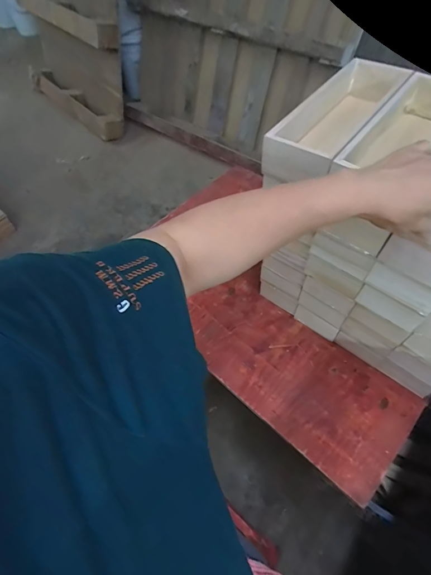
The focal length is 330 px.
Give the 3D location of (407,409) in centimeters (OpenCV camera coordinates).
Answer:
(38.7, 24.6, 66.9)

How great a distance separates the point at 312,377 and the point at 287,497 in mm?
479

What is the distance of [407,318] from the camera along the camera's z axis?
53.3 centimetres

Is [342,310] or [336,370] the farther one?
[336,370]

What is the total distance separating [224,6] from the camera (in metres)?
1.634

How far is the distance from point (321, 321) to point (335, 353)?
0.078 meters

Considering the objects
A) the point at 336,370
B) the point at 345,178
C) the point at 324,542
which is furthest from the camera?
the point at 324,542

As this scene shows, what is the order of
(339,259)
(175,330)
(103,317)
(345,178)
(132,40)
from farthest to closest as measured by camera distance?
(132,40) > (339,259) > (345,178) > (175,330) > (103,317)

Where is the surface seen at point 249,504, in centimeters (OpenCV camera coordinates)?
(9.8, 62.7, 95.9)

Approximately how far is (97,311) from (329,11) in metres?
1.730

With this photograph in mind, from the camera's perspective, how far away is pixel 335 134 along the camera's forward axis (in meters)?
0.567

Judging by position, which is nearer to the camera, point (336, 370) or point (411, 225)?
point (411, 225)

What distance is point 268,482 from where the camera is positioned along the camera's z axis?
974mm

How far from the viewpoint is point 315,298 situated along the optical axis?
0.687m

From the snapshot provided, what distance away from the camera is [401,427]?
2.141ft

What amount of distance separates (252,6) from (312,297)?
1532 millimetres

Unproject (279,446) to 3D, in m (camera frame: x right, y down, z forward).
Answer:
(0.192, 0.473, 0.989)

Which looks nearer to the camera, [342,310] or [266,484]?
[342,310]

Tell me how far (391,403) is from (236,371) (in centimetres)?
32.1

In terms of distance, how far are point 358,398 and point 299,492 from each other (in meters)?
0.451

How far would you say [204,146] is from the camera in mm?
1747

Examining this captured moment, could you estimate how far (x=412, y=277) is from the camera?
46.5 cm

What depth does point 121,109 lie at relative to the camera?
6.572 feet
